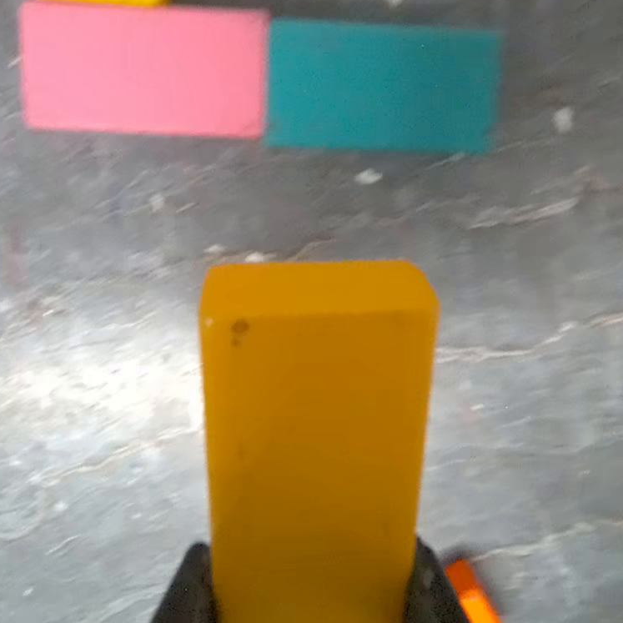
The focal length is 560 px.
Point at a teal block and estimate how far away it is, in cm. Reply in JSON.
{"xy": [369, 87], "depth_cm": 14.8}
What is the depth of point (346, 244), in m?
0.169
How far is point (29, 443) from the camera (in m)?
0.175
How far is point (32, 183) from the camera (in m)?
0.160
